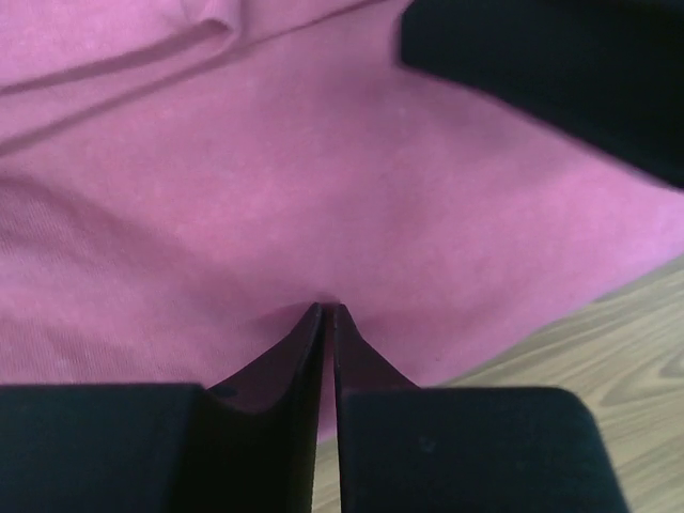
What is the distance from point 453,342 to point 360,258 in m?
0.053

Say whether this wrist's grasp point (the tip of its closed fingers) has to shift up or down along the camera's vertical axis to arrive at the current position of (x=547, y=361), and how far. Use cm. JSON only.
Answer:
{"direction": "down", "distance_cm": 2.6}

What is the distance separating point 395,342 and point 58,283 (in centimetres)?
10.8

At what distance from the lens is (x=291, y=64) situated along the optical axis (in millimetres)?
119

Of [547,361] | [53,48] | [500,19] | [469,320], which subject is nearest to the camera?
[500,19]

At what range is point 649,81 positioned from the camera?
0.065 metres

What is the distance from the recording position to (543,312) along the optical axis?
0.560 ft

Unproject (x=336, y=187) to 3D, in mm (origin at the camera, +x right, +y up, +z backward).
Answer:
(-3, 23, -132)

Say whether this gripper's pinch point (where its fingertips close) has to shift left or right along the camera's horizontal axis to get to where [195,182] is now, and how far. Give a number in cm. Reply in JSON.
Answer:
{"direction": "left", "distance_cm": 3.7}

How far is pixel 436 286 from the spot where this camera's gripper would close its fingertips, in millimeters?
41

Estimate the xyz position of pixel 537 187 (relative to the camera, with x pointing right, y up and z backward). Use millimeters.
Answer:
(70, 27, -151)

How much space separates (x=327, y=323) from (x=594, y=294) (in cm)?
12.2

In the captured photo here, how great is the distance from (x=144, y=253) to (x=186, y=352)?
3.3 centimetres

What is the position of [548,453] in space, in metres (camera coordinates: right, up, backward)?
(0.015, -0.014, -0.031)

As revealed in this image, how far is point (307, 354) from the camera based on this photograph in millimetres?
98

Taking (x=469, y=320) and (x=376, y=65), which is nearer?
(x=376, y=65)

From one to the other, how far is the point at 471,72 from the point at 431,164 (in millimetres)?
47

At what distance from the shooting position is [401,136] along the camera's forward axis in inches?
5.26

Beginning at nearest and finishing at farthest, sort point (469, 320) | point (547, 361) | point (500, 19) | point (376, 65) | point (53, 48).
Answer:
1. point (500, 19)
2. point (53, 48)
3. point (376, 65)
4. point (469, 320)
5. point (547, 361)

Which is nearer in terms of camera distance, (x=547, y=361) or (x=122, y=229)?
(x=122, y=229)

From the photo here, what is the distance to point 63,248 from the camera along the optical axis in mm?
113

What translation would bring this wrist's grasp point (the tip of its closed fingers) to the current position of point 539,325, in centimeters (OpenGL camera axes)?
(8.7, -0.8, -2.4)

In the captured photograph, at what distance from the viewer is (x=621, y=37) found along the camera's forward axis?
0.214 feet

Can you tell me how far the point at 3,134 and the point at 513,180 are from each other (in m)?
0.153

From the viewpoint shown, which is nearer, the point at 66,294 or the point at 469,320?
the point at 66,294

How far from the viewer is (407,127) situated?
0.133m

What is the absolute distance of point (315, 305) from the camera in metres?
0.140
